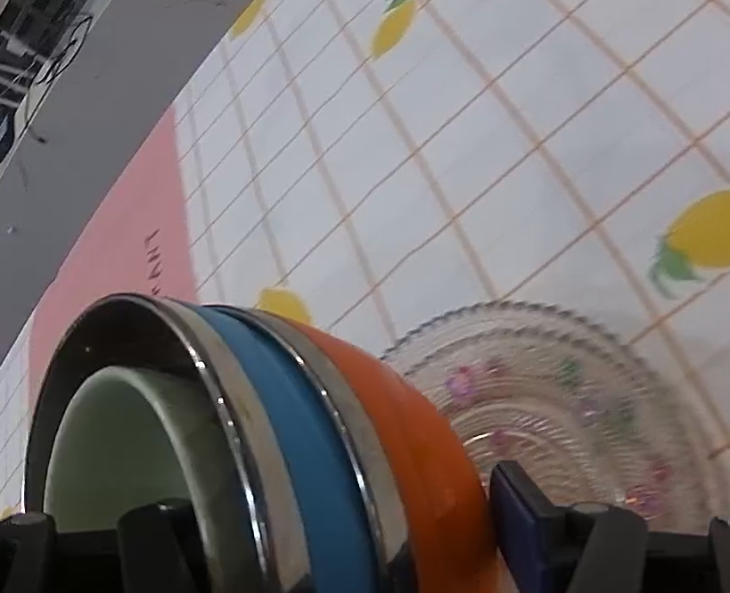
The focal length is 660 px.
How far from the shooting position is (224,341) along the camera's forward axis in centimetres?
11.9

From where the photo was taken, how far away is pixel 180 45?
148.0cm

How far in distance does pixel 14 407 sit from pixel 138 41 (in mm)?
1075

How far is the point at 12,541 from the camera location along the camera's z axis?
0.259 ft

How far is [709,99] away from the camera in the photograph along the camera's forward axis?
22.6cm

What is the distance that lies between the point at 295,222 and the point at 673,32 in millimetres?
223

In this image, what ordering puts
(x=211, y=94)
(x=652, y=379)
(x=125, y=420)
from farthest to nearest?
(x=211, y=94) > (x=652, y=379) > (x=125, y=420)

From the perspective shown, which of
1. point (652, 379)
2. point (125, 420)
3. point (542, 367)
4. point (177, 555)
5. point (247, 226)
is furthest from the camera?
point (247, 226)

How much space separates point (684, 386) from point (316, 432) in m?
0.150

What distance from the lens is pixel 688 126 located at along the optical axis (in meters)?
0.230

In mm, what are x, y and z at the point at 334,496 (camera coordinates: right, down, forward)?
(-5, 31, 101)

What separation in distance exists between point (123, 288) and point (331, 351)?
0.430 metres

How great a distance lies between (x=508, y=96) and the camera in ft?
0.972

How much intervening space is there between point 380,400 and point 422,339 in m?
0.164

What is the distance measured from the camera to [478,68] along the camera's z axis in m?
0.315

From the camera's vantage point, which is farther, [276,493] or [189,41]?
[189,41]

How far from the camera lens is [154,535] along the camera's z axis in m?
0.088

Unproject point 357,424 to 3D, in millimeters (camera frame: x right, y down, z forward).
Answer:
(-1, 22, 112)

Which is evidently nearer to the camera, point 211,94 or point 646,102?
point 646,102

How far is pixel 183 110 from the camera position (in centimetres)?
54.0

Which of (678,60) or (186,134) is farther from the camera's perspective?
(186,134)

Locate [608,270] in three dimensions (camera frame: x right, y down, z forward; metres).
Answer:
(0.090, -0.010, 0.237)

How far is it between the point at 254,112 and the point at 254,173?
0.056 m
